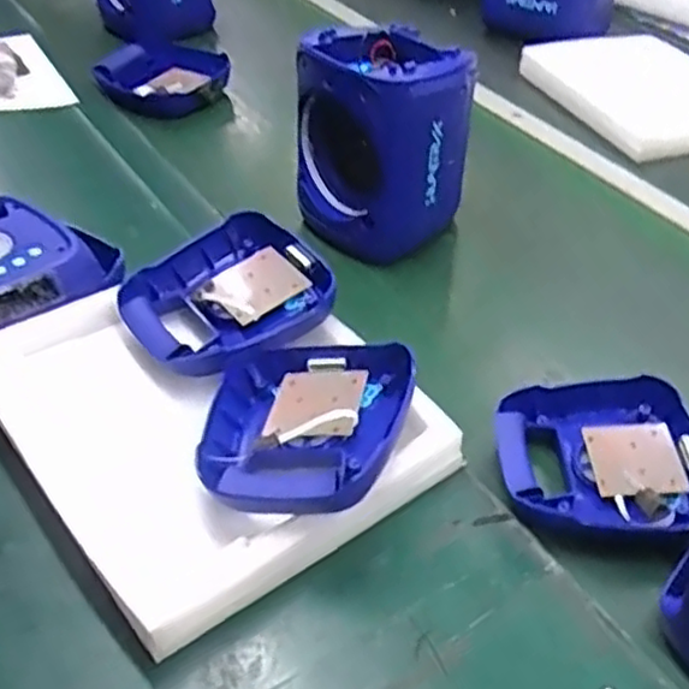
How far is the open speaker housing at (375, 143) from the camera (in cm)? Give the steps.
Endpoints: (389, 24), (389, 263)
True span ≈ 27.5 cm
Span in pixels = 263 - 24 = 239 px
Focal length ≈ 800 px
Distance = focal length * true span / span in pixels = 800 * 27.5 / 239 = 92.1 cm
